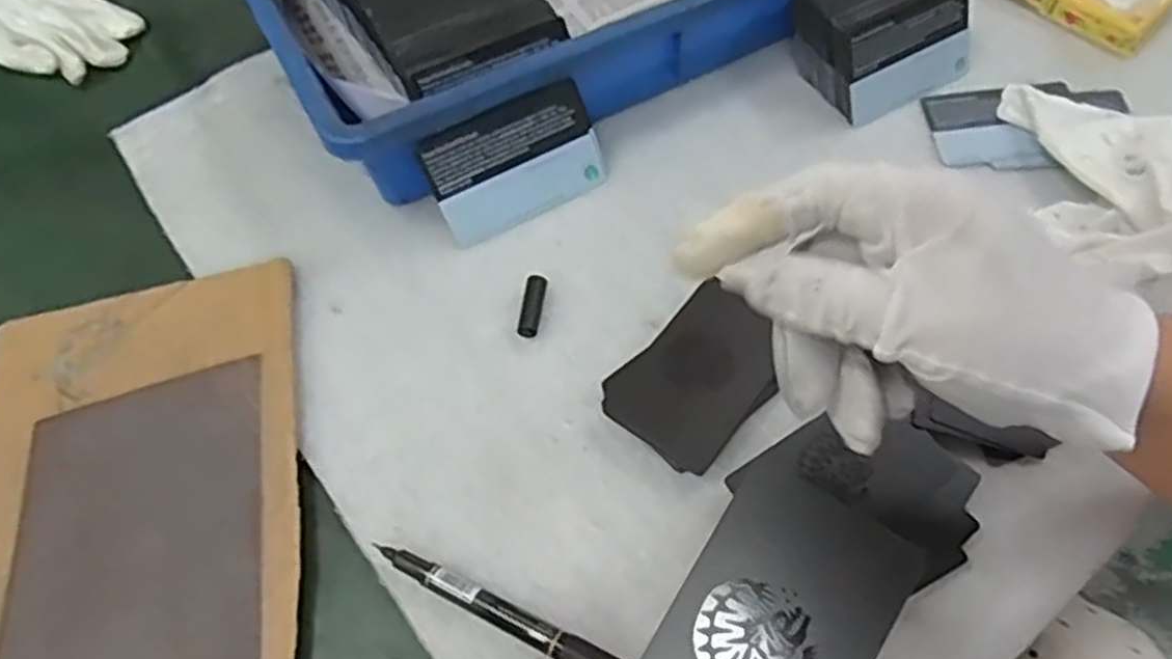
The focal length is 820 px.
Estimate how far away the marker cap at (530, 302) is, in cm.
39.0
